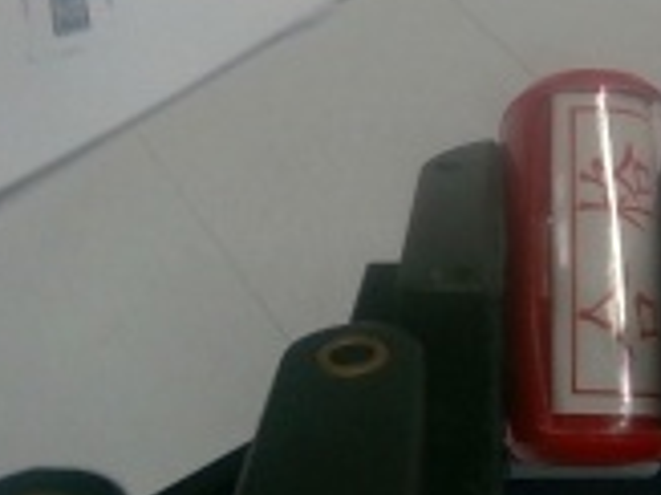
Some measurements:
Let me know the depth of the glossy red cylindrical stamp at x=585, y=269.
A. 89 mm
B. 186 mm
C. 42 mm
A
Which one is deeper in the image, the spot at pixel x=468, y=290 or the spot at pixel x=115, y=54?
A. the spot at pixel x=115, y=54
B. the spot at pixel x=468, y=290
A
What's the range from the camera to the spot at pixel x=419, y=310?
A. 76 mm
B. 43 mm
C. 14 mm
D. 24 mm
A
distance from camera to the spot at pixel x=342, y=200?
A. 223 mm
B. 581 mm
C. 359 mm
A
what depth is the spot at pixel x=26, y=229 at
A. 482 mm
B. 233 mm
B
